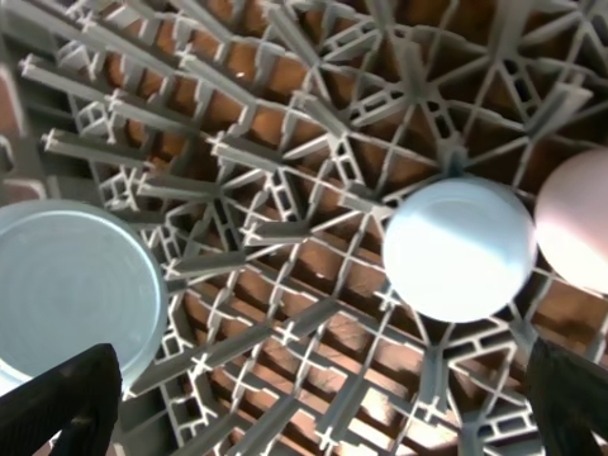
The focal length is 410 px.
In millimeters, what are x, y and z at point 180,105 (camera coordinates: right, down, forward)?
(-97, -97, 328)

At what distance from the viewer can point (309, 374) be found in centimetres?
29.4

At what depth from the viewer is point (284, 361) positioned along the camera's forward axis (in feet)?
0.992

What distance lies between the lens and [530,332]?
22.1 cm

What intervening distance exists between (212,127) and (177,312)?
146 millimetres

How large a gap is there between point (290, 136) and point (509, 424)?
232 mm

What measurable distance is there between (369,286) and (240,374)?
0.355 ft

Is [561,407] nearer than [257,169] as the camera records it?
Yes

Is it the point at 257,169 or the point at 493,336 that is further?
the point at 257,169

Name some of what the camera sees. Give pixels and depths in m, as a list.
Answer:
- rack (299,127): 0.293 m

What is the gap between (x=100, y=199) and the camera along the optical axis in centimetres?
33.6

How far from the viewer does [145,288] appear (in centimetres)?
21.8

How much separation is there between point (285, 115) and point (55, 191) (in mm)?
177

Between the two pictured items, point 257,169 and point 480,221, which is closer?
point 480,221

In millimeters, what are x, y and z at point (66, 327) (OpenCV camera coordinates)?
(-105, 44, 185)

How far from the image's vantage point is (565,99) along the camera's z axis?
0.167 meters

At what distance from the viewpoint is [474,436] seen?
0.240m

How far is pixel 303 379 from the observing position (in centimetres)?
29.0
